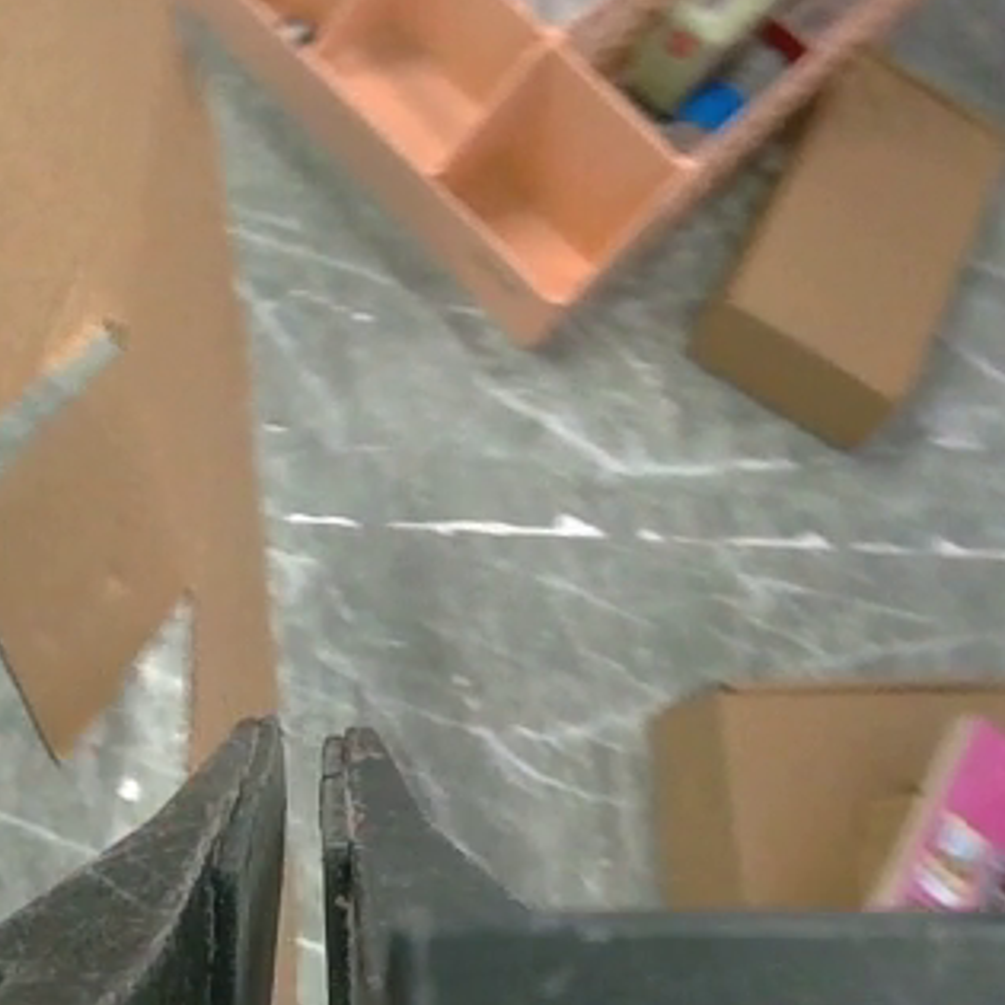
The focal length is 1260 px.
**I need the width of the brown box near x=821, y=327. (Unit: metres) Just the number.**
0.097

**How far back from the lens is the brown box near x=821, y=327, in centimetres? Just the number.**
56.7

